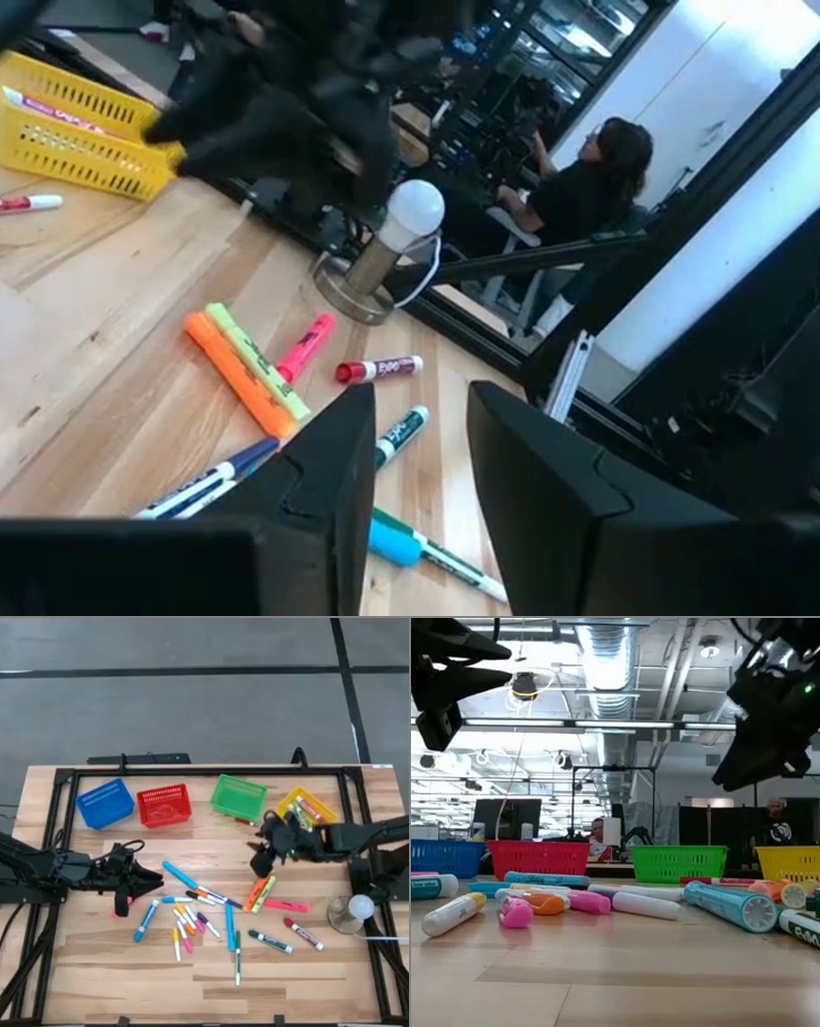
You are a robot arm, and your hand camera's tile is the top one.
**Find which of pixel <214, 201> and pixel <101, 59> lies farther from the camera.**
Pixel <101, 59>

**Based on this photo, what's the distance between pixel <483, 229> and pixel <214, 201>? Measure in centimetres. Roughly is fine.**
185 cm

**Is it pixel <0, 370> or pixel <706, 250> that's closer to the camera?**
Pixel <0, 370>

**the depth at pixel <678, 208>? Measure in centimetres. Roughly is fine.**
63 cm

**I need to know which of pixel <483, 229> and pixel <593, 85> is farther from the camera.**
Pixel <593, 85>

**If I drew a straight line from pixel <0, 370> to pixel <101, 59>, how long would it be? Measure in centimetres. Roughly is fine.**
60 cm

